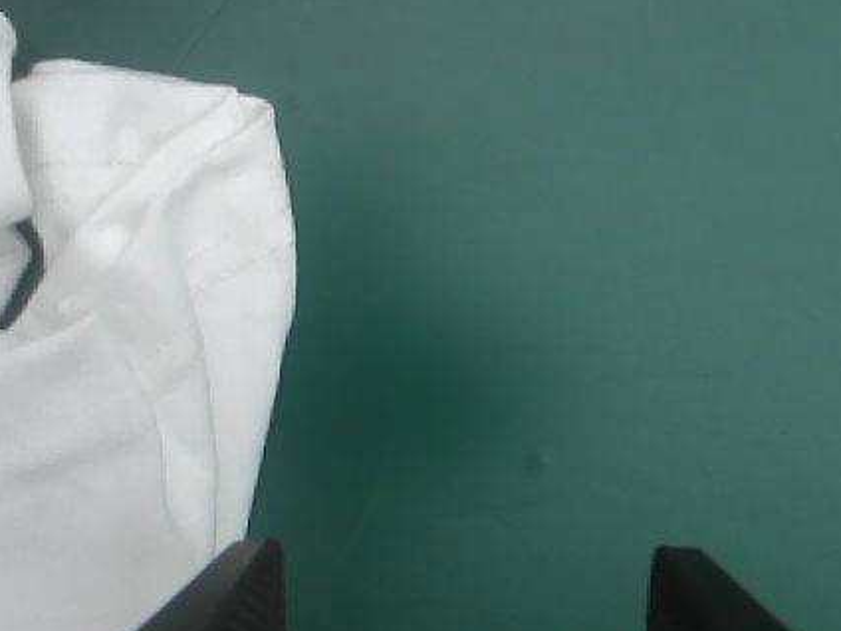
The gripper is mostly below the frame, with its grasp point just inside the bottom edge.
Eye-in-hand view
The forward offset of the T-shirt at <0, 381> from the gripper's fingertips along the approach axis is 0.06 m.
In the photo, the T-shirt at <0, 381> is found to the left of the gripper.
